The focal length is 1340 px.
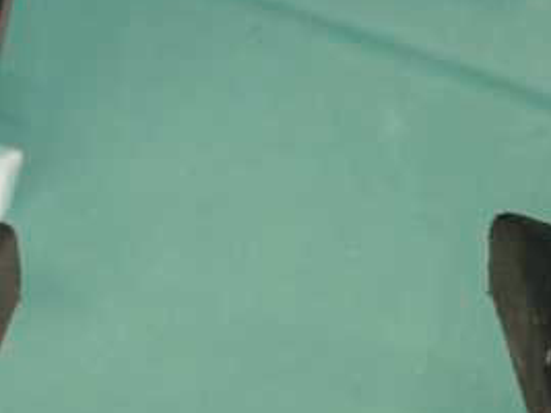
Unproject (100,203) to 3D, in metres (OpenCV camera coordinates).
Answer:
(-0.051, -0.001, 0.389)

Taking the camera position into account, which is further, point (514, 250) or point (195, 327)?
point (195, 327)

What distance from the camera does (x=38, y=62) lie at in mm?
381

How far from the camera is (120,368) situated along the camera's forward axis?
40.1 centimetres

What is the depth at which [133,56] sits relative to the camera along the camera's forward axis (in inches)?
14.85

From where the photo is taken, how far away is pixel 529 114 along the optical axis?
369 mm

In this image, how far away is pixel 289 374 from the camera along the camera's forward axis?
39.6cm

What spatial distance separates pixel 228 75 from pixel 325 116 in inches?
1.16

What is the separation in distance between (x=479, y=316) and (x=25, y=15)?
0.508 feet

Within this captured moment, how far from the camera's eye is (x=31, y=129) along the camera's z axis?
38.5cm

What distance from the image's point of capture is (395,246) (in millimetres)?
383

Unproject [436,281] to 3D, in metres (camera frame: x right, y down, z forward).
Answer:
(0.046, 0.021, 0.384)

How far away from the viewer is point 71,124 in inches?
15.12

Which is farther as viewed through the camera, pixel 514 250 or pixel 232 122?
pixel 232 122

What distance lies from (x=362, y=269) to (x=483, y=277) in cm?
3.5

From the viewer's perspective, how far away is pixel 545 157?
372mm

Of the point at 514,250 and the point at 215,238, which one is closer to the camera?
the point at 514,250

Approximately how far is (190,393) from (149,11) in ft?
0.37

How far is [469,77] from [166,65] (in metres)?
0.08

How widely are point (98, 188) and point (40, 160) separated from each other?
19mm

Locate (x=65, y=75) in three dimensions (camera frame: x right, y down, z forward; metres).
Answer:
(-0.060, -0.037, 0.381)
